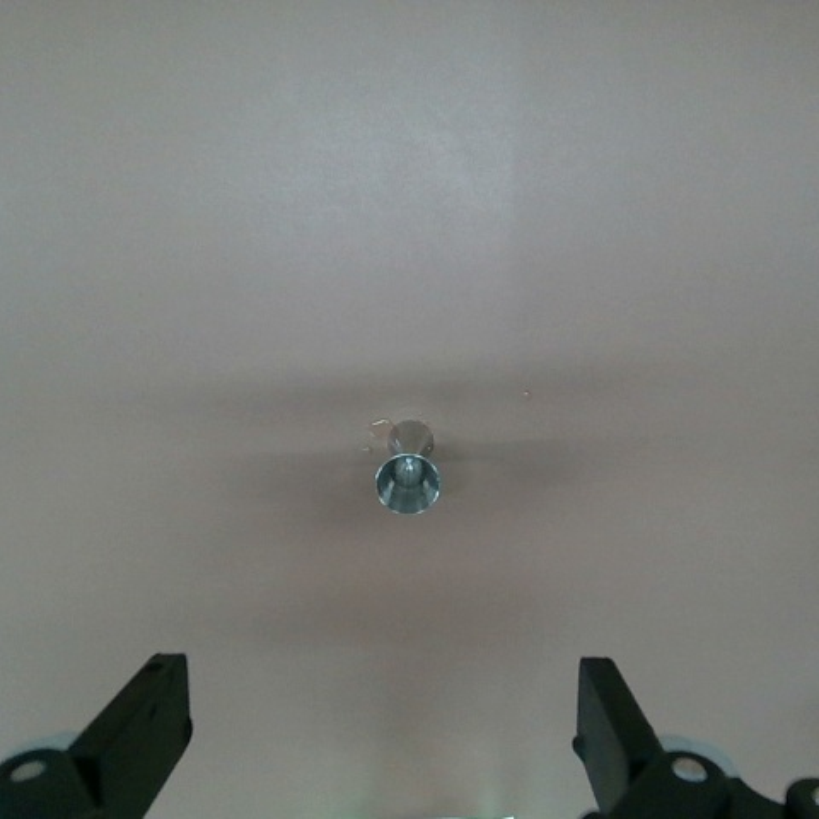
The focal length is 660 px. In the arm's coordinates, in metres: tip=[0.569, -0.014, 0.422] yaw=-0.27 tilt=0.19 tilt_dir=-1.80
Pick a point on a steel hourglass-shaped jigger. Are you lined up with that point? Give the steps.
Steel hourglass-shaped jigger: pixel (410, 482)
Going straight down, the gripper lands at: (412, 356)
Gap right in the image ≈ -0.002 m
Gap up in the image ≈ -0.083 m
Image right, in the arm's axes = (cos(yaw), sin(yaw)) = (cos(-0.27), sin(-0.27)) = (0.964, -0.267)
Image up, in the arm's axes = (-sin(yaw), cos(yaw)) = (0.267, 0.964)
Move = gap right × image right + gap up × image up = -0.002 × (0.964, -0.267) + (-0.083) × (0.267, 0.964) = (-0.024, -0.079) m
New position = tip + move = (0.569, -0.014) + (-0.024, -0.079) = (0.545, -0.093) m
Distance to move = √((-0.024)² + (-0.079)²) = 0.083 m
Lined up (within 0.02 m)? 0.083 ≥ 0.02, so no
